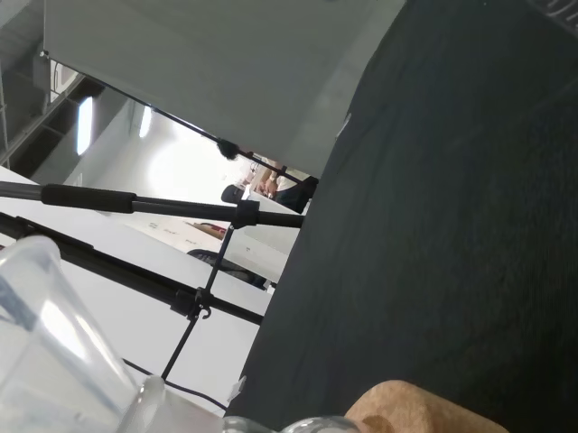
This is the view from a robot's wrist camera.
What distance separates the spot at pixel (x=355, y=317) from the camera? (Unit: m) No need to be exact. 0.32 m
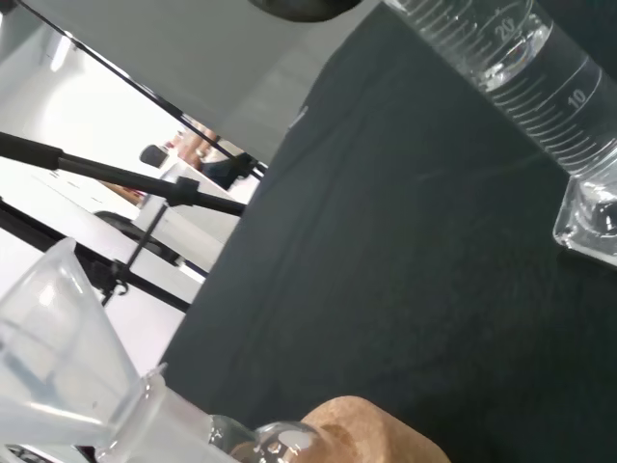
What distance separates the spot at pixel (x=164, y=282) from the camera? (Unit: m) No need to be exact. 2.28 m
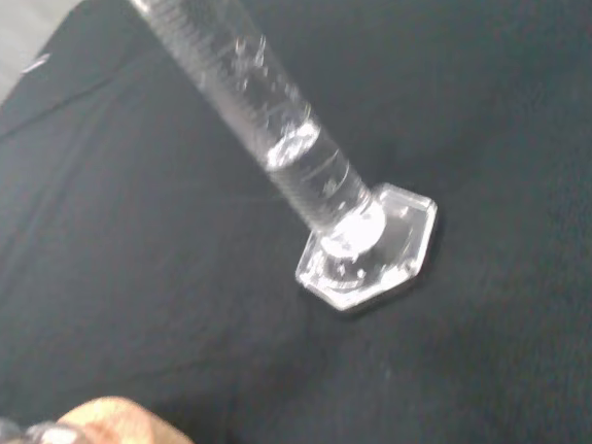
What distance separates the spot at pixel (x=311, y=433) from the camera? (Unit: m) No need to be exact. 0.21 m
